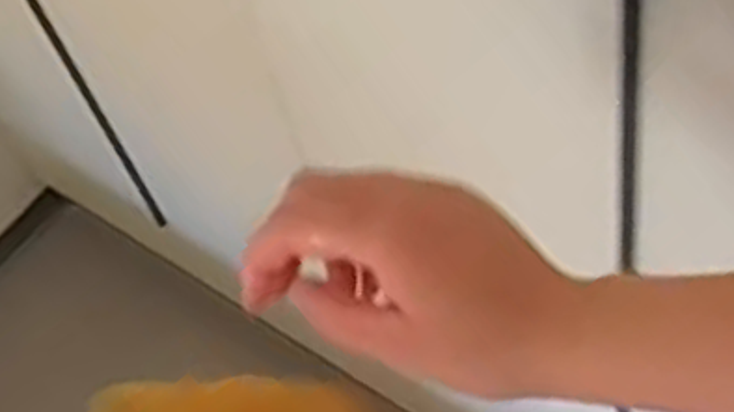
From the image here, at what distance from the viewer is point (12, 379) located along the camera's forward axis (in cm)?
163.7

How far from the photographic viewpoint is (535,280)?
47.3cm

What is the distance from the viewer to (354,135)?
104.3cm

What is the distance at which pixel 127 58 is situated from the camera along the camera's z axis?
125.6 cm

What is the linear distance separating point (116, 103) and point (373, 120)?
0.49 metres

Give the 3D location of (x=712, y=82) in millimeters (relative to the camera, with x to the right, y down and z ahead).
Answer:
(195, -69, 674)

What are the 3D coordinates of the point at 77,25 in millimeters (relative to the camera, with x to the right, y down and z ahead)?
(-305, -189, 1283)

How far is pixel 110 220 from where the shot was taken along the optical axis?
1.83 metres

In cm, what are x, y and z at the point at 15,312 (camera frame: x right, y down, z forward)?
(-48.5, 14.8, 165.8)

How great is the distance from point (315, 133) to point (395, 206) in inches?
24.46

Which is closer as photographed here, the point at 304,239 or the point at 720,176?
the point at 304,239

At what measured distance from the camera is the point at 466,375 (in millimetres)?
458

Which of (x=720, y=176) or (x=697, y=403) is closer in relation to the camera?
(x=697, y=403)

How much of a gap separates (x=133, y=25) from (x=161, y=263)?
0.62 meters

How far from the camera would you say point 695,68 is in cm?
67.4

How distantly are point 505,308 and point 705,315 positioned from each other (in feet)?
0.25

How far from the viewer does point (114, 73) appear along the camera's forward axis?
1324mm

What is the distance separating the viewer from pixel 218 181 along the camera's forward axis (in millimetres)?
1333

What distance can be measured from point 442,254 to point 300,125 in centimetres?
64.5

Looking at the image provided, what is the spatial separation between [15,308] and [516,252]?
51.45 inches

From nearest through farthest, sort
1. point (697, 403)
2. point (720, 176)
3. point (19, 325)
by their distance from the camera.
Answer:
point (697, 403) → point (720, 176) → point (19, 325)

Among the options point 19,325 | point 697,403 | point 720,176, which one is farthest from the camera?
point 19,325
